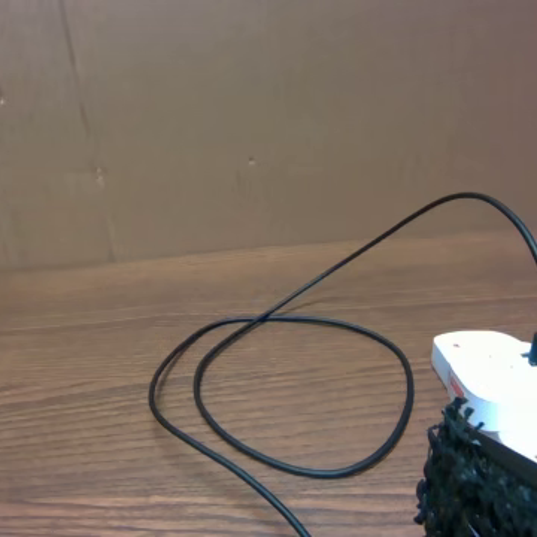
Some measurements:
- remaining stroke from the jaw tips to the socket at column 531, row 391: 6.0 inches
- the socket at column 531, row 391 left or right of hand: Right
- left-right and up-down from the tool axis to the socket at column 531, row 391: 7.6 inches right; 4.4 inches down
